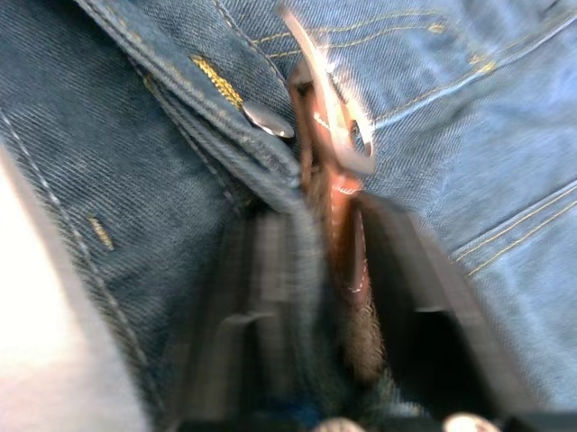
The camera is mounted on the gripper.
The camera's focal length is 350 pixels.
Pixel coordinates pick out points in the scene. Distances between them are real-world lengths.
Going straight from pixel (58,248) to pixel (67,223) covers 0.6 cm.
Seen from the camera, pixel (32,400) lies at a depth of 6.6 cm.
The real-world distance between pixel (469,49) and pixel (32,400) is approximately 21.5 cm.
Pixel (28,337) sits 6.9 cm from the camera.
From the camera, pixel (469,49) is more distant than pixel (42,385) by 11.2 cm.
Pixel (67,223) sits 7.6 cm from the camera.
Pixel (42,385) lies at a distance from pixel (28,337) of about 1.0 cm.
